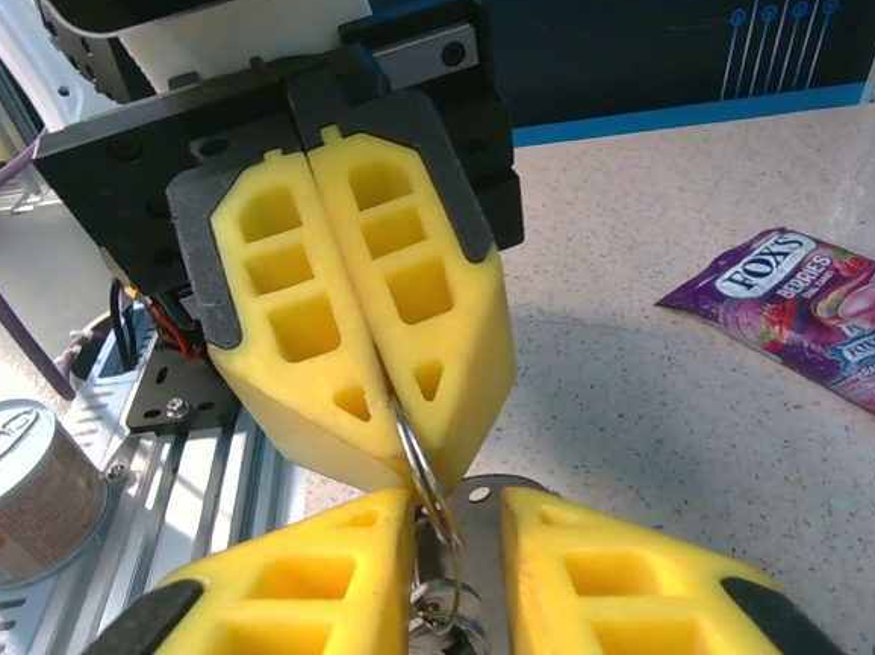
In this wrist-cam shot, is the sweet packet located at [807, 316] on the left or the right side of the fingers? Right
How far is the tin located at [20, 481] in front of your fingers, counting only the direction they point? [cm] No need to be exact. 14 cm
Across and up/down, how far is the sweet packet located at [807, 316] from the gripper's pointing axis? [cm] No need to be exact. Right by 23 cm, down by 10 cm
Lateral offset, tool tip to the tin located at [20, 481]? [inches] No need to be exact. Left by 8 in
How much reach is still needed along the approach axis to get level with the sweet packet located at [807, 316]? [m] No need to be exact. 0.26 m
